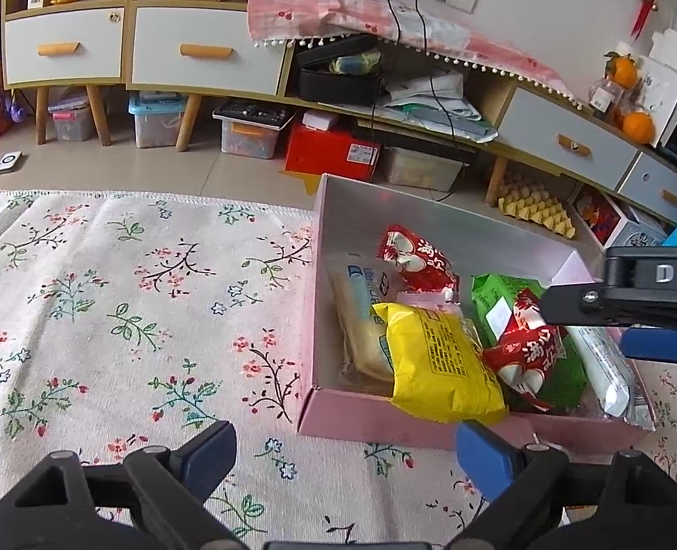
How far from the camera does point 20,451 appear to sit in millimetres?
156

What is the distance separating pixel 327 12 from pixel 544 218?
2.797ft

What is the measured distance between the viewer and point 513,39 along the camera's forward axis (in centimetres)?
106.1

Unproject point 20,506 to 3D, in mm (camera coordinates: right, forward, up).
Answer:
(-65, 58, -44)

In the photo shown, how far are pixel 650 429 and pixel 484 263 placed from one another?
204 mm

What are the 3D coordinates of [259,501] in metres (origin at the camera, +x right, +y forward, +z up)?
(-0.038, 0.176, -0.104)

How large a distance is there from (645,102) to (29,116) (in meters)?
1.83

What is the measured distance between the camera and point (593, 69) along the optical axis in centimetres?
108.9

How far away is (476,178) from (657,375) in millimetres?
1000

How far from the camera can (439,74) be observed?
976 millimetres

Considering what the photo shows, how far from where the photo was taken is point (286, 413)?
0.22 m

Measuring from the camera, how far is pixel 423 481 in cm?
20.6

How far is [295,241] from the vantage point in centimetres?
32.2

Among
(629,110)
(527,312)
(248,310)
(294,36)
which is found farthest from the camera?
(629,110)

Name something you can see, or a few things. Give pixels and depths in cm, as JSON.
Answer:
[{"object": "floral cloth", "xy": [92, 294], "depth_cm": 24.1}]

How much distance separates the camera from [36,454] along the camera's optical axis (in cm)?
15.9

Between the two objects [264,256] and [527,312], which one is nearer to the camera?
[527,312]

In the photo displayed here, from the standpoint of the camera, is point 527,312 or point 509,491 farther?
point 527,312
